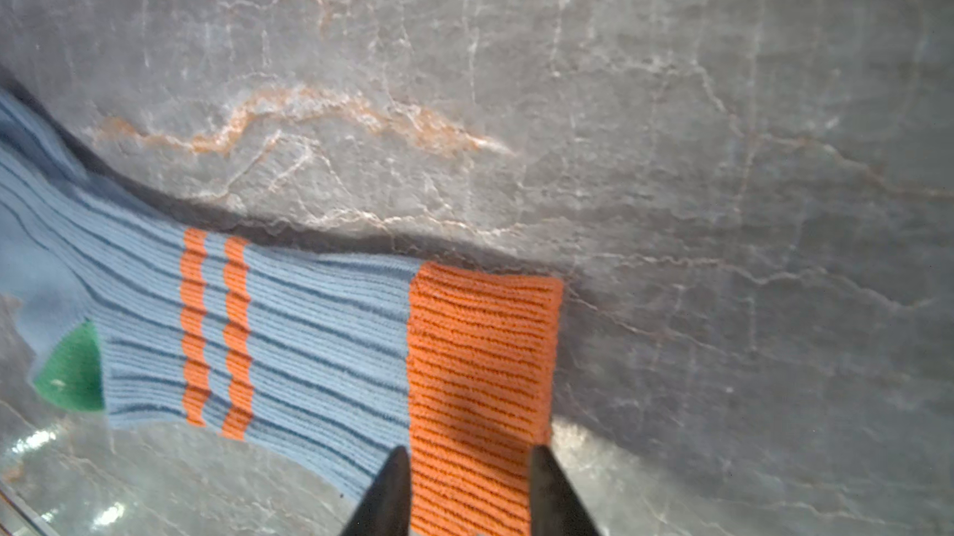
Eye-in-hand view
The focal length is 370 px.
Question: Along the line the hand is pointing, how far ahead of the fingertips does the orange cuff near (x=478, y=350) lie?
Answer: 0.020 meters forward.

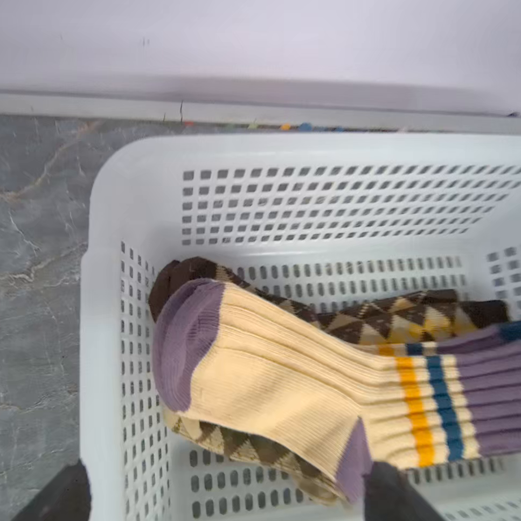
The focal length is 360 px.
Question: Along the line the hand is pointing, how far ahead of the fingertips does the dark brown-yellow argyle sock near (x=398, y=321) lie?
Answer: 0.184 meters forward.

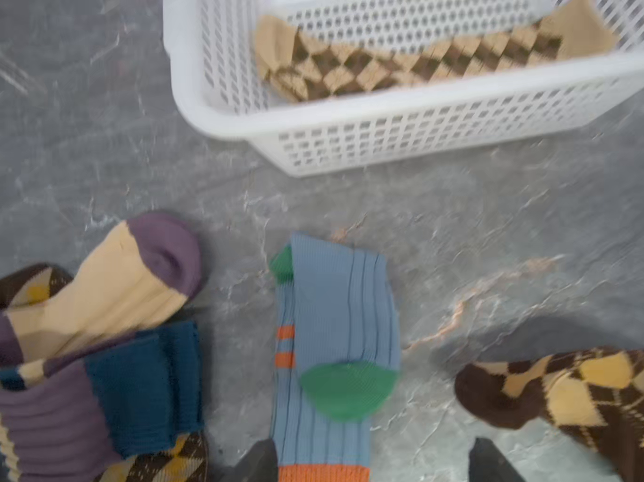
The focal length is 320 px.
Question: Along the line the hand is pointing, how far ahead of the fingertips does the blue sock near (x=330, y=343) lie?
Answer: 0.125 meters forward.

